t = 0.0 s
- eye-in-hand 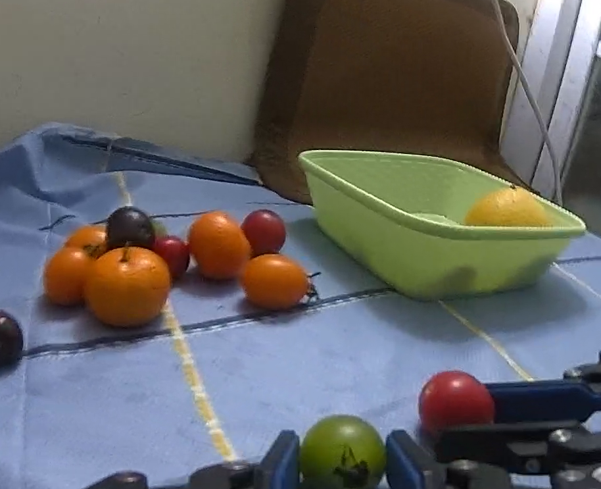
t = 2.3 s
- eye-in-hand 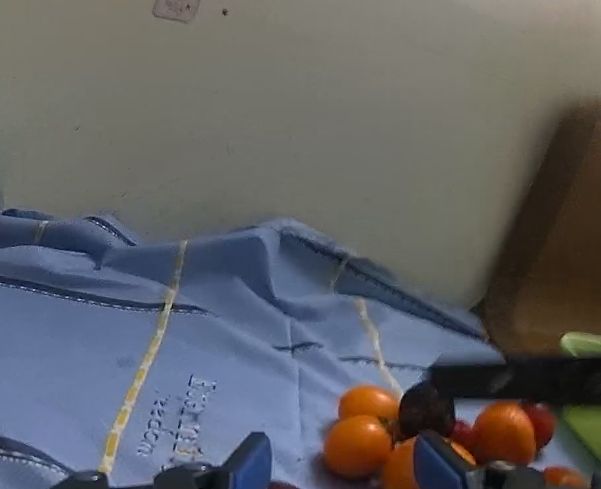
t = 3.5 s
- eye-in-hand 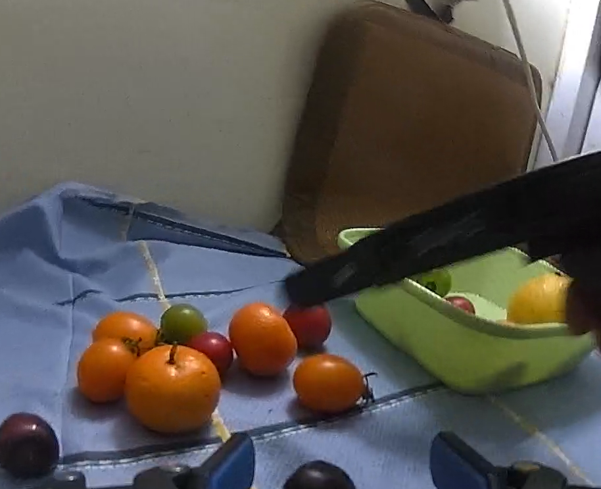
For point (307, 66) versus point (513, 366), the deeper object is point (307, 66).
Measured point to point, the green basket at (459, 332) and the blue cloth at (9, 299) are 275mm apart.
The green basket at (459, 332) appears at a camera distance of 240mm.
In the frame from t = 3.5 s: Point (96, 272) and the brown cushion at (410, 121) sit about 352mm from each other.
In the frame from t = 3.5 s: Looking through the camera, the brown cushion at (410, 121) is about 513mm away.
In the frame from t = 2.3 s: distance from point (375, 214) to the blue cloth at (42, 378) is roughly 305mm
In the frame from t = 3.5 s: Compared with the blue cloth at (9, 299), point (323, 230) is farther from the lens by 235mm.
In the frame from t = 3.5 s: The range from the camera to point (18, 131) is 357mm.
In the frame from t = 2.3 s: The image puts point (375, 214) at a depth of 431mm.
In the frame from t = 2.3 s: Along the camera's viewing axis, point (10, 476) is 145mm out.
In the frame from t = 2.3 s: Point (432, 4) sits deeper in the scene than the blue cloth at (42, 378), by 163mm.
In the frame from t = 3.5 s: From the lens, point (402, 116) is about 504mm away.
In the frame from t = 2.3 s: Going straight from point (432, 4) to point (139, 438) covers 386mm.
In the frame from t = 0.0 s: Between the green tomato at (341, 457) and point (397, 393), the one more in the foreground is the green tomato at (341, 457).
